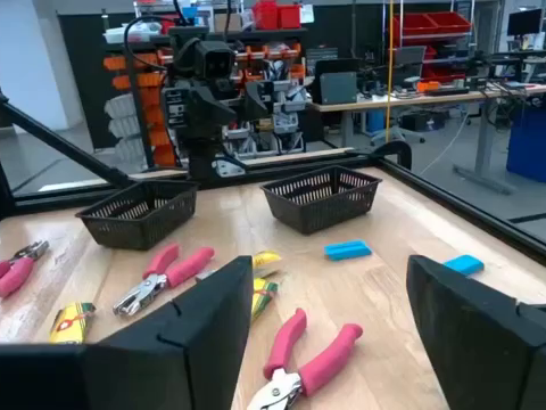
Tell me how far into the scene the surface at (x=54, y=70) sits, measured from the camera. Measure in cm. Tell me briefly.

From the lens, the surface at (x=54, y=70) is about 487.4 cm away.

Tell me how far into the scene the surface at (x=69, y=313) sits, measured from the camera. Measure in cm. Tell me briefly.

From the lens, the surface at (x=69, y=313) is about 36.0 cm away.

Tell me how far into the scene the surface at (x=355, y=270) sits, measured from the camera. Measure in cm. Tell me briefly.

From the lens, the surface at (x=355, y=270) is about 42.3 cm away.

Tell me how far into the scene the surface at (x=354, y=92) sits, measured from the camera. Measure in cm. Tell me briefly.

From the lens, the surface at (x=354, y=92) is about 246.3 cm away.

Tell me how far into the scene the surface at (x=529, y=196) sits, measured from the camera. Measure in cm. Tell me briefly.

From the lens, the surface at (x=529, y=196) is about 266.0 cm away.

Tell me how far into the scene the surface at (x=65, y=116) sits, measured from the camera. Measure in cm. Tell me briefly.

From the lens, the surface at (x=65, y=116) is about 504.1 cm away.

